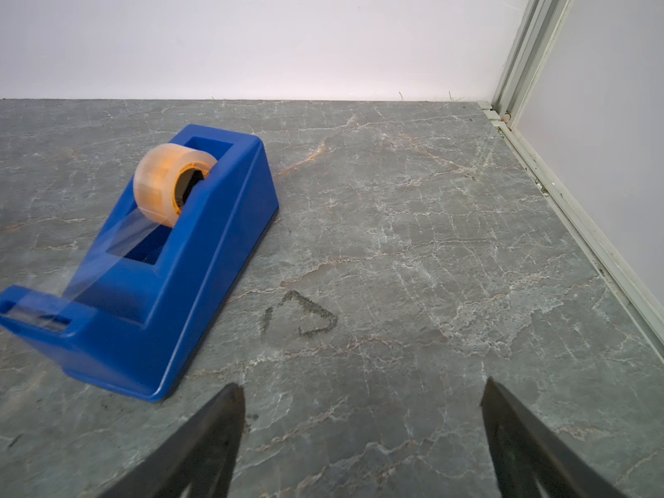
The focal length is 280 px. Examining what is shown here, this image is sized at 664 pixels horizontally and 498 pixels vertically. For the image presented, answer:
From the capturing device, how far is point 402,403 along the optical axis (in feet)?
0.52

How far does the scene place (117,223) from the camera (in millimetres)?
166

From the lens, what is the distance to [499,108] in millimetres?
388

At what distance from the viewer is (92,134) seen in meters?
0.33

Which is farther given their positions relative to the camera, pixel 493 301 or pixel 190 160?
pixel 493 301

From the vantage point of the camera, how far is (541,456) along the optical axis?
0.06m

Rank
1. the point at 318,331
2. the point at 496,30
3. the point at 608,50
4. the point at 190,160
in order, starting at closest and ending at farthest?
the point at 190,160 → the point at 318,331 → the point at 608,50 → the point at 496,30

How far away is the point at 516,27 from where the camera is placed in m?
0.34

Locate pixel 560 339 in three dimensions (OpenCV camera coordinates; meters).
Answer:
(0.153, 0.057, 0.171)

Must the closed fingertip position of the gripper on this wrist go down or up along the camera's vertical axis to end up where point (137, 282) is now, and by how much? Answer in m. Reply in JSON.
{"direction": "up", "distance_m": 0.032}

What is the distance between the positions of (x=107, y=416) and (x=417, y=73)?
454 millimetres

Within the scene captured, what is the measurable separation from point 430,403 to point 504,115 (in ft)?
1.31

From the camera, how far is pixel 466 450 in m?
0.14

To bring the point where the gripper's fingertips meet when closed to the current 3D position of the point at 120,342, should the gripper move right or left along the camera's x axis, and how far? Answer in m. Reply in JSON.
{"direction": "left", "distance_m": 0.101}

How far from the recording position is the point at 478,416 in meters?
0.15

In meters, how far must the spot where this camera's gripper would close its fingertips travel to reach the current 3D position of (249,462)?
0.09

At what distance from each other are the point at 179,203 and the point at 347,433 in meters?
0.15

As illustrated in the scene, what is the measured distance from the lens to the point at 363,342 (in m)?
0.18

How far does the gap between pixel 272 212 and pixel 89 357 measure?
5.44 inches

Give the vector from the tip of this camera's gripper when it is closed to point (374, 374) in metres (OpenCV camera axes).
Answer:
(0.016, 0.023, 0.071)

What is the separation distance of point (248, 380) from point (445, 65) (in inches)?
16.97

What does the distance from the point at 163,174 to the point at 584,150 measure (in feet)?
1.24

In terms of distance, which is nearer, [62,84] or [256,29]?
[256,29]

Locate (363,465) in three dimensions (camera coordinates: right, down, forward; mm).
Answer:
(17, 102, 142)

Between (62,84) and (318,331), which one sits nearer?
(318,331)

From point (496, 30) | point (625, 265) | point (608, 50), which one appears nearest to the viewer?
point (625, 265)

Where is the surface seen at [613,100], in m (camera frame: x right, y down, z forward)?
(0.276, -0.137, 0.239)
